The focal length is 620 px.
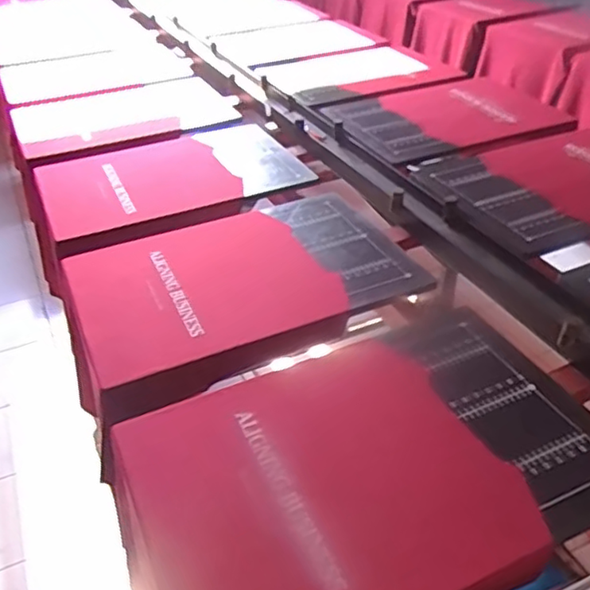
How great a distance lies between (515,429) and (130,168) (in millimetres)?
1085

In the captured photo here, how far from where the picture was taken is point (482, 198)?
4.315 ft

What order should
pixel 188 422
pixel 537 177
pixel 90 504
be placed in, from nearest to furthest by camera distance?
1. pixel 188 422
2. pixel 537 177
3. pixel 90 504

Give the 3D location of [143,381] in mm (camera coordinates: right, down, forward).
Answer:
(-222, 127, 917)

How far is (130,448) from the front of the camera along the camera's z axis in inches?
31.96

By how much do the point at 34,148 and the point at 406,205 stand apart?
0.934 m

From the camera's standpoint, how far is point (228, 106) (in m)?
1.857

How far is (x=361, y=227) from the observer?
1215 mm

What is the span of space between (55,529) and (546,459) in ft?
4.166

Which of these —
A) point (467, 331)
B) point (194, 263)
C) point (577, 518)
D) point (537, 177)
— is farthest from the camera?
point (537, 177)

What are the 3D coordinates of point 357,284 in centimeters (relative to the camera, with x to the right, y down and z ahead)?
(10.9, -1.9, 108.9)

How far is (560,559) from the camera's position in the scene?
2.303 feet

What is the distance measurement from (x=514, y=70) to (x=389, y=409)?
194.2 centimetres

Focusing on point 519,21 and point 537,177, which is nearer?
point 537,177

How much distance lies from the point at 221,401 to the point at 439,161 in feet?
2.904

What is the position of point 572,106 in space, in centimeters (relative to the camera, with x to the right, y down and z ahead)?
(91.0, -61.6, 204.5)

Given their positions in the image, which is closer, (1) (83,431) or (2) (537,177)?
(2) (537,177)

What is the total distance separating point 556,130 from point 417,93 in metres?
0.446

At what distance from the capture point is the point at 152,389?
3.054ft

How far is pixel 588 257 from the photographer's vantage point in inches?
44.66

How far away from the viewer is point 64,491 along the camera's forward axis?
164.9 centimetres

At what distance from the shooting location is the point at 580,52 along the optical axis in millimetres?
1993
